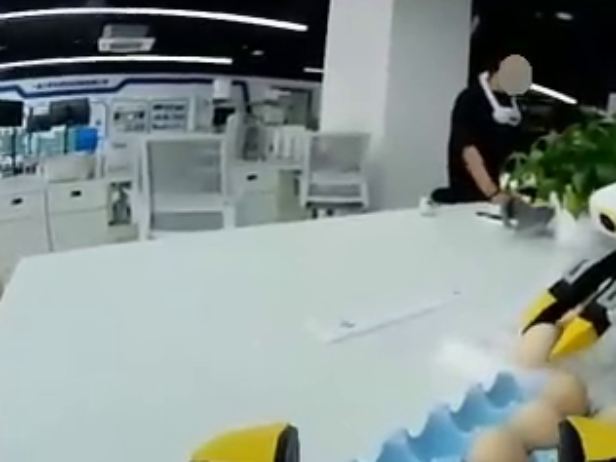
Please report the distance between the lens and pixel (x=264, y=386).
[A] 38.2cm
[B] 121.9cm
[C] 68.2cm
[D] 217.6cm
[A] 38.2cm
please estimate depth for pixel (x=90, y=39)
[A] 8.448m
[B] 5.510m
[B] 5.510m
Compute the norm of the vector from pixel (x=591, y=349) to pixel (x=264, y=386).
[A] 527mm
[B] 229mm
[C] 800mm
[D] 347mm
[D] 347mm
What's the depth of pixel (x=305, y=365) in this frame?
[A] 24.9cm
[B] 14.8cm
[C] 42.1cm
[C] 42.1cm
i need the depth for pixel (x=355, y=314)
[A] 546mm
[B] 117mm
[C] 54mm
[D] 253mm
[A] 546mm
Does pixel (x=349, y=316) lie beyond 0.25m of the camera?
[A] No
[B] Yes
[B] Yes
